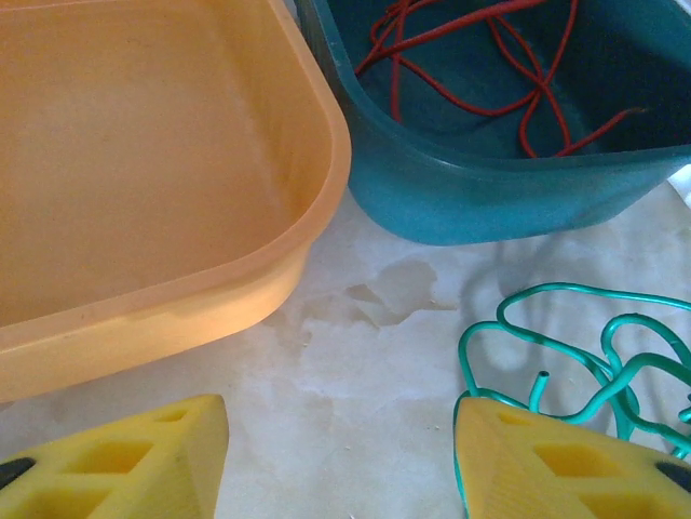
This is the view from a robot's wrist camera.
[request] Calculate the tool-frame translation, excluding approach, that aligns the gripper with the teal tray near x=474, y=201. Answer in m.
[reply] 0.046 meters right / 0.027 meters up.
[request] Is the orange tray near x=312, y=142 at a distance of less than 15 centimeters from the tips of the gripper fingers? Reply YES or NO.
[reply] YES.
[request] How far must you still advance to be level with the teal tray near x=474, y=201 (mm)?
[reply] About 72 millimeters.
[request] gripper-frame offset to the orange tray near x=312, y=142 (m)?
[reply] 0.010 meters left / 0.046 meters up / 0.077 meters forward.
